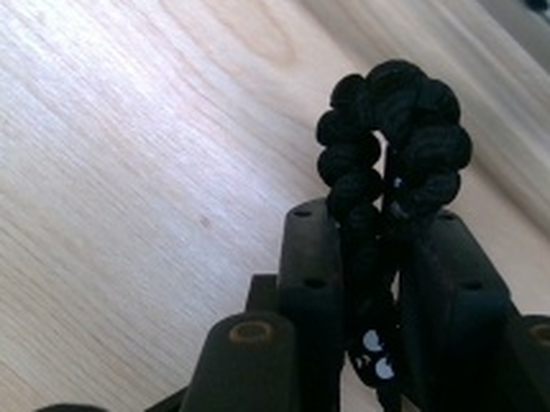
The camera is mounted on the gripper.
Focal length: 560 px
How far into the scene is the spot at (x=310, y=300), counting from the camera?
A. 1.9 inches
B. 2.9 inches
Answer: B. 2.9 inches
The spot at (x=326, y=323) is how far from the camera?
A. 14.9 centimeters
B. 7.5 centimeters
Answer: B. 7.5 centimeters
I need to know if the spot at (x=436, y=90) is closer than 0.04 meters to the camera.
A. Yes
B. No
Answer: B. No
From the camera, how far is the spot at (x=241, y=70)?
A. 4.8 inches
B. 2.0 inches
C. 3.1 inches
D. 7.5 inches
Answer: A. 4.8 inches
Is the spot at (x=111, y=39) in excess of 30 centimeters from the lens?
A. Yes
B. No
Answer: B. No
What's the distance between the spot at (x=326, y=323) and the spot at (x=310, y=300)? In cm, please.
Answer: 0.4 centimeters
